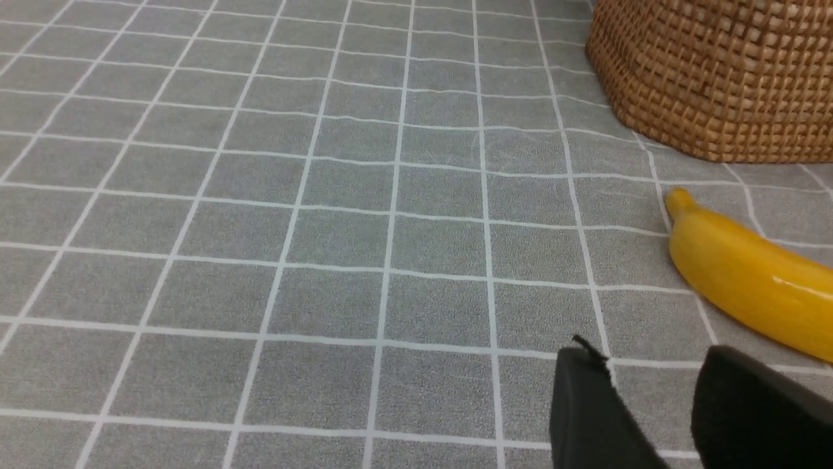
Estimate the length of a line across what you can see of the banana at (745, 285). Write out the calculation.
Physical size ≈ 3.5 cm
Opposite edges: (730, 315), (769, 242)
Size in pixels = √((769 − 730)² + (315 − 242)²) = 83 px
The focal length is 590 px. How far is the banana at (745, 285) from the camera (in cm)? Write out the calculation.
Distance from the camera = focal length × physical size / size in pixels = 590 × 3.5 / 83 = 24.9 cm
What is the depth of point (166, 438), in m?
0.201
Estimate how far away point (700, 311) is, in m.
0.260
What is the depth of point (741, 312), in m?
0.247
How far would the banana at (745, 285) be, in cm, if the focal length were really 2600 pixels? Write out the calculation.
Distance from the camera = focal length × physical size / size in pixels = 2600 × 3.5 / 83 = 109.6 cm
